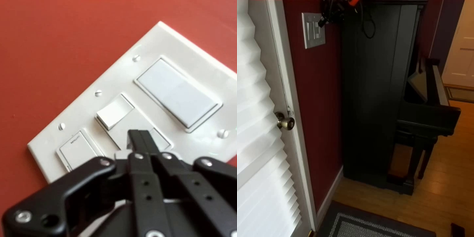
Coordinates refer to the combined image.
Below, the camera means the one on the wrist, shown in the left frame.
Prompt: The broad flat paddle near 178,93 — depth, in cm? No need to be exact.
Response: Around 19 centimeters

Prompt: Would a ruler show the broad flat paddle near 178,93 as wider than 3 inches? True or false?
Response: False

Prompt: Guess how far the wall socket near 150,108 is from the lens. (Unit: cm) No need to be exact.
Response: Around 19 centimeters

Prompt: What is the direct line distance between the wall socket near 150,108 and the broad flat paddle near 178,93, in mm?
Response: Around 24 millimeters

